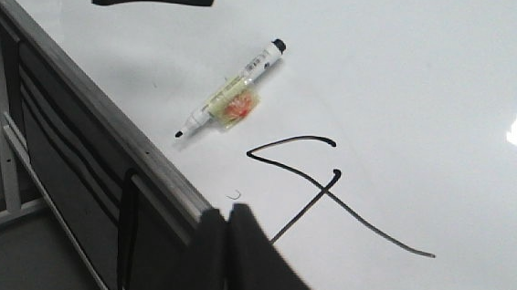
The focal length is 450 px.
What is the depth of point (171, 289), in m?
0.076
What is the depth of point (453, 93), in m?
0.343
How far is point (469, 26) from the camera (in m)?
0.357
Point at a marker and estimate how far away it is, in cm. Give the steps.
Position in the image: (234, 100)
Endpoints: (225, 84), (248, 110)
Apparent size = sqrt((248 - 225)**2 + (110 - 84)**2) = 35 px
Physical size ~ 3.3 cm
Distance = focal length * physical size / apparent size = 450 * 3.3 / 35 = 42.4 cm
